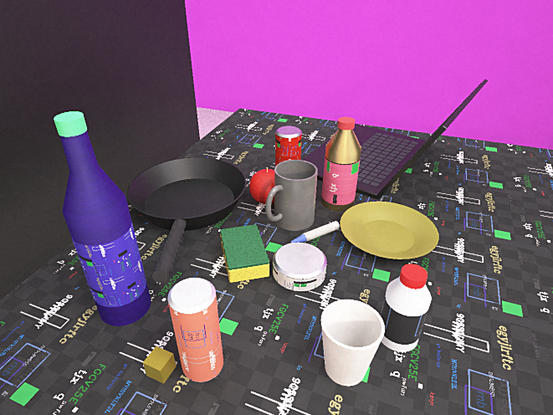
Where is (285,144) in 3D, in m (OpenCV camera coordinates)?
(0.018, -0.125, 0.789)

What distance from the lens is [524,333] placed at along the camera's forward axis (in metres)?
0.565

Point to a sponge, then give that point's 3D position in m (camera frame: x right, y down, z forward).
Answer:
(244, 253), at (-0.052, 0.075, 0.642)

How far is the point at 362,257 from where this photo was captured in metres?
0.689

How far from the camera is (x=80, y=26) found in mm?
833

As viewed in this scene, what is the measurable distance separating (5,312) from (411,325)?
578 mm

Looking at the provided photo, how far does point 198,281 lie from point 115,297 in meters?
0.155

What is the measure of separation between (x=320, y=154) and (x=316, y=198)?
182 mm

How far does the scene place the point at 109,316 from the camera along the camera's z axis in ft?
1.805

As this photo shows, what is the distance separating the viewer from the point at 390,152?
989 millimetres

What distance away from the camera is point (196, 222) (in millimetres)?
722

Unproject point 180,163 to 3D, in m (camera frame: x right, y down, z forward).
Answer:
(-0.218, -0.099, 0.890)

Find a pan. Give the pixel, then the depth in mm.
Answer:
(185, 198), 829 mm

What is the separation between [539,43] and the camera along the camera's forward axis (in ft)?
7.725

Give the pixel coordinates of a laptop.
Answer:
(386, 153)

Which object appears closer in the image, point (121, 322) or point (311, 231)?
point (121, 322)

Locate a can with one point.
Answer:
[197, 328]

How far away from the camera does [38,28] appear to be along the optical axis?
741 millimetres

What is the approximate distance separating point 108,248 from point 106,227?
0.030 m

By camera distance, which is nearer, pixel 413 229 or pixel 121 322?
pixel 121 322
